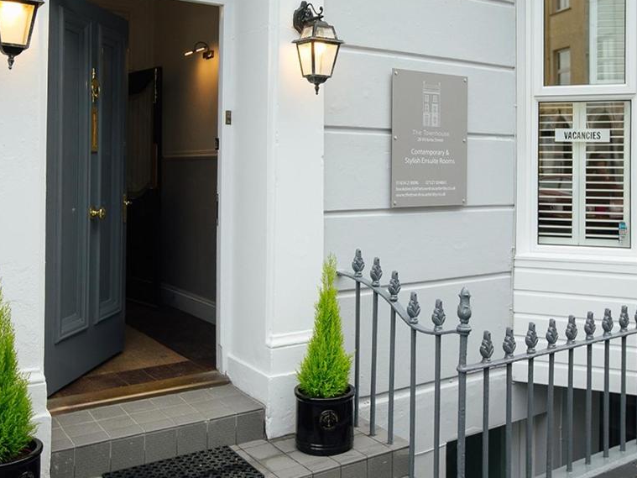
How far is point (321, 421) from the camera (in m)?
3.531
